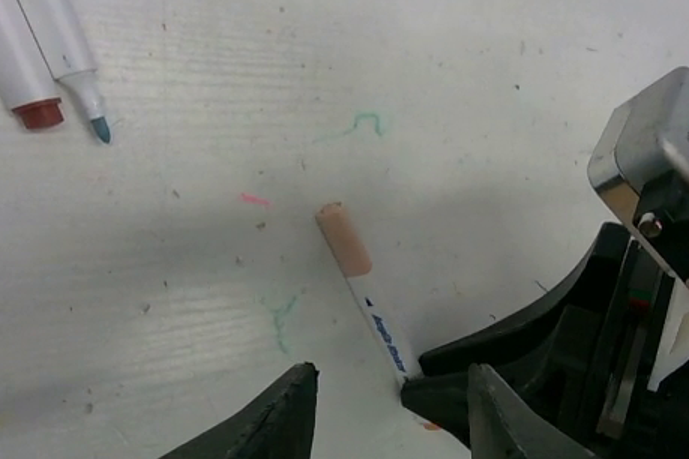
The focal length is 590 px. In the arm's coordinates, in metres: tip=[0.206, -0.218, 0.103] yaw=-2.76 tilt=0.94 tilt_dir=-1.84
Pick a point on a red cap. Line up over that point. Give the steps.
Red cap: pixel (41, 114)
Where the gripper would land: (244, 316)
Offset right in the picture ≈ -0.061 m
Offset up in the picture ≈ 0.068 m
Picture right, in the arm's axes = (cos(yaw), sin(yaw)) = (cos(-2.76), sin(-2.76)) = (-0.928, -0.372)
Picture up, in the arm's axes = (-sin(yaw), cos(yaw)) = (0.372, -0.928)
Move = offset right * picture right + offset up * picture up = -0.061 * (-0.928, -0.372) + 0.068 * (0.372, -0.928) = (0.082, -0.040) m
New position = tip + move = (0.206, -0.218) + (0.082, -0.040) = (0.288, -0.258) m
Length of the move = sqrt(0.082^2 + (-0.040)^2) = 0.091 m
Already lined up (within 0.02 m)? 0.091 >= 0.02, so no
